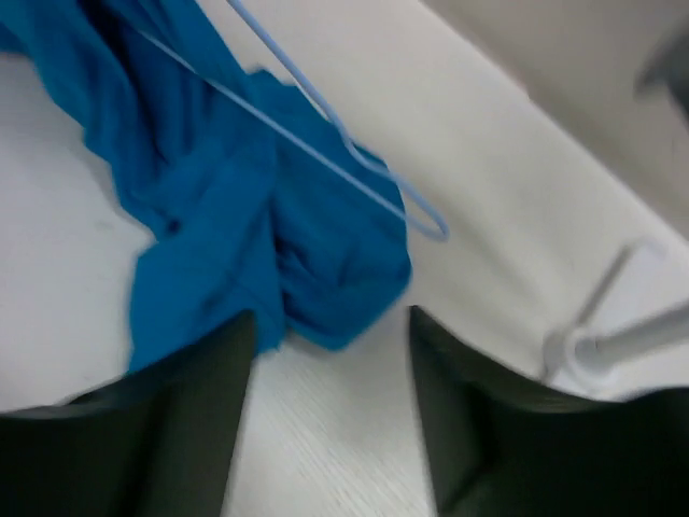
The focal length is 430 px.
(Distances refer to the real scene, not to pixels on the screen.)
Q1. Could you work out the distance between the point at (466, 252) and the point at (449, 381)? Roughly is fine. Write numbers in words.
A1. Thirty-five centimetres

Q2. Could you work out the distance between the point at (540, 257) and the point at (554, 326)? Roughly is fine. Write numbers in words.
A2. Eight centimetres

Q3. Could you work out the distance between the point at (135, 54) and the point at (547, 208)? Roughly is fine. Write numbers in words.
A3. Forty-three centimetres

Q4. For the point at (449, 381) and the point at (466, 252), which is farther from the camera?
A4. The point at (466, 252)

Q5. Which of the point at (554, 326) and the point at (135, 54) is at the front, depth-wise?
A5. The point at (135, 54)

Q6. Could you estimate how far the point at (547, 208) is from the camera? Roughly is fine. Write numbers in words.
A6. Forty-eight centimetres

Q7. Need the closer of the point at (540, 257) and the point at (317, 293) to the camera.
A7. The point at (317, 293)

